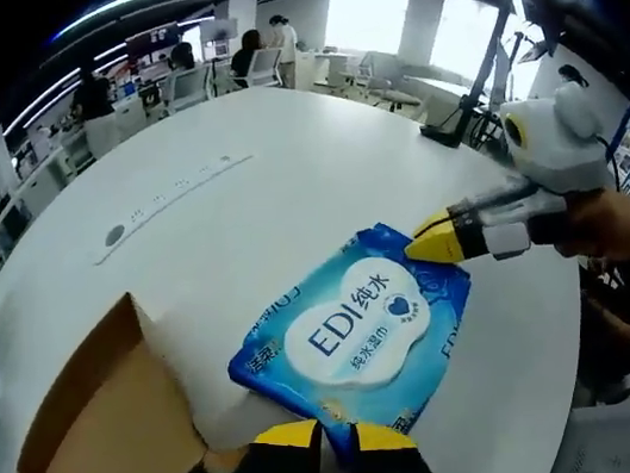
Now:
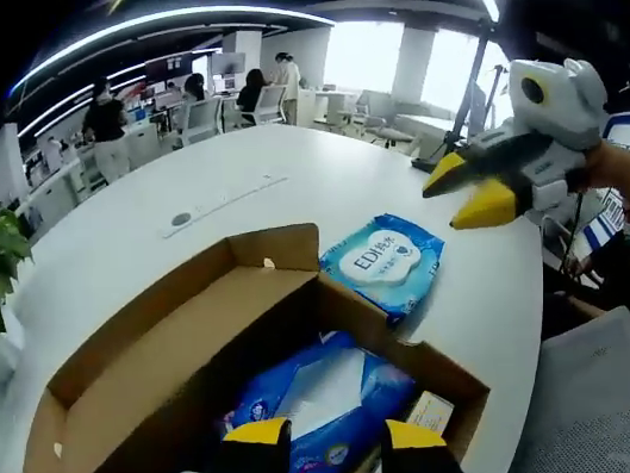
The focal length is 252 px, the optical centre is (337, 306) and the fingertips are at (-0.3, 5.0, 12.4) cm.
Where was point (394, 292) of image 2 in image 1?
[374, 403]
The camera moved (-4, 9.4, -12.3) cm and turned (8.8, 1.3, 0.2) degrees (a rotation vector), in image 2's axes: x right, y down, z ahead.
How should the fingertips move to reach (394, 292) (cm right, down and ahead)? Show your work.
Same point in image 1: (374, 403)
Lens distortion: small
With the camera's turn undone = (374, 403) rotated by (-8.8, -1.3, -0.2) degrees = (371, 450)
Shift in y = 450 - 292 = 158 px
Pixels from centre = 450 - 306 = 144 px
Depth = (focal length * move down - pixels from centre * move ahead) / shift = (252 * 9.4 - 144 * (-12.3)) / 158 = (2368.8 - (-1771.2)) / 158 = 4140 / 158 = 26.2 cm
Right of the camera ~ 6.1 cm
Down from the camera ~ -1.5 cm
From the fingertips = (right, down, depth) - fingertips = (6.1, -1.5, 26.2) - (-0.3, 5.0, 12.4) = (6.4, -6.5, 13.8) cm
Between the fingers? no
